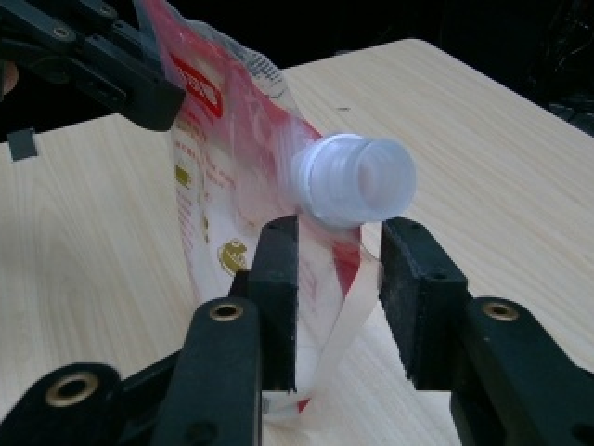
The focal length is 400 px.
I need to know which is nearer the camera, the cap @ x=357, y=179 or the point at x=69, y=361. Answer in a sentence.
=> It's the cap @ x=357, y=179.
Checking: how far is the point at x=479, y=424 from my camera right now? Tell me briefly.
=> 64 millimeters.
how far apart the point at x=283, y=108 and the cap @ x=357, y=179
Tell me briefly.
=> Estimated: 38 millimeters.
I'd like the distance from the camera to the point at x=145, y=93. Tell me briefly.
=> Roughly 155 millimeters.
Is the point at x=283, y=108 nearer to the point the photo was taken from than the point at x=481, y=406? Answer yes or no.
=> no
What's the distance to the point at x=492, y=316 from the camera position? Tell me briefly.
=> 66 millimeters from the camera.
Along the viewing direction, how far away is the point at x=526, y=32? Answer in a sentence.
=> That's 1286 millimeters.
